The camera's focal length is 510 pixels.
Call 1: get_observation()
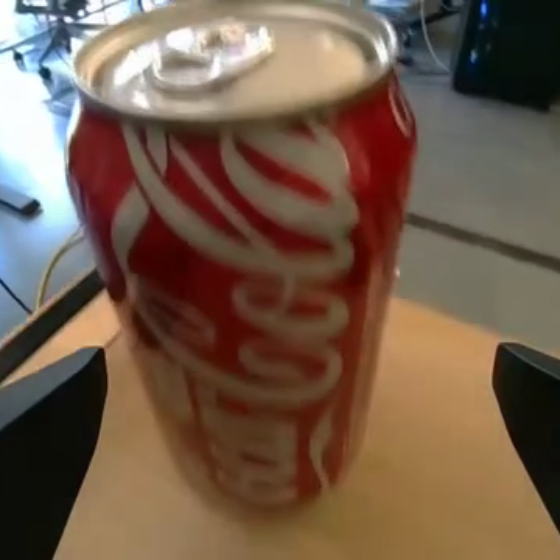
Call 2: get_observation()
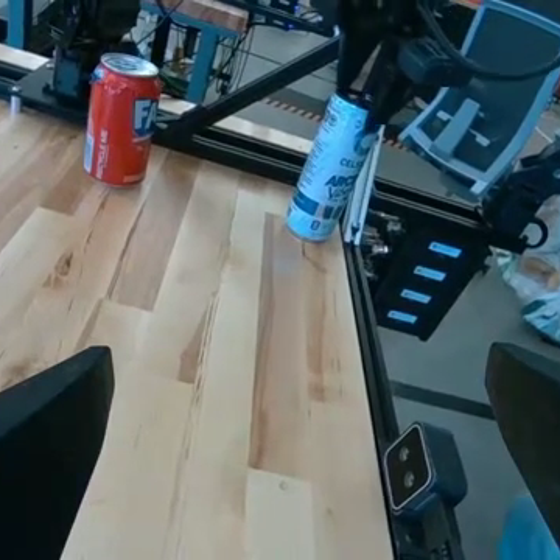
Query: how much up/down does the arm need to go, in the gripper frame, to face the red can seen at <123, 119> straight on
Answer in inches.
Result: Up: 1.6in
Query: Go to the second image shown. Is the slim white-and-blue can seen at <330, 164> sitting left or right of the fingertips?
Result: Right
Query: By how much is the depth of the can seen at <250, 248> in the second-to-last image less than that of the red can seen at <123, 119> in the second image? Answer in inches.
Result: 16.2in
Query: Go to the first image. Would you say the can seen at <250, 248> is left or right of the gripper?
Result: Left
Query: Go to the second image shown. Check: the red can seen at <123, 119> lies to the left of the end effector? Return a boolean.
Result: True
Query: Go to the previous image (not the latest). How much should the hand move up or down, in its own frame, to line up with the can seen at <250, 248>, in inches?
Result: Up: 1.3in
